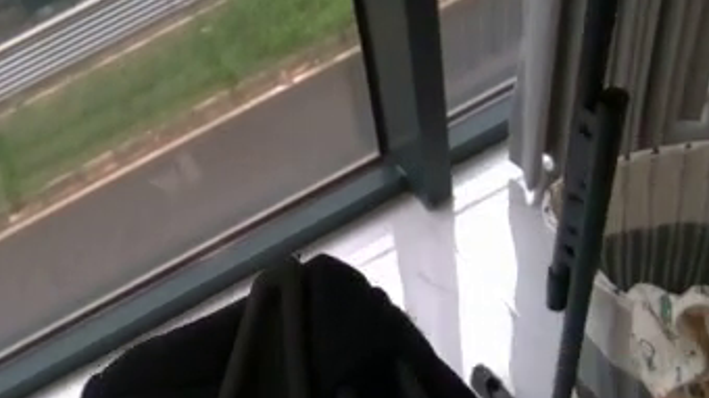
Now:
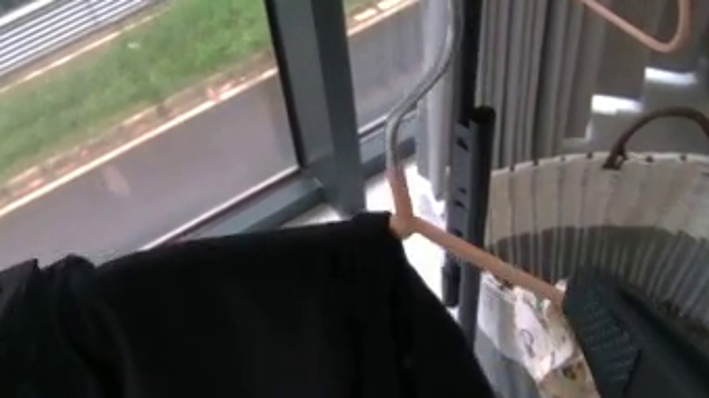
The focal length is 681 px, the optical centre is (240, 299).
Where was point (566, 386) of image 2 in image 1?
out of view
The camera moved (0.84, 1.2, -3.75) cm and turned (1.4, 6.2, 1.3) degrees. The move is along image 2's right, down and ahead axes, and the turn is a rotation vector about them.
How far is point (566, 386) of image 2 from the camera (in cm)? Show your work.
Match in image 1: out of view, so can't triangulate
Depth by eye ≈ 78.9 cm
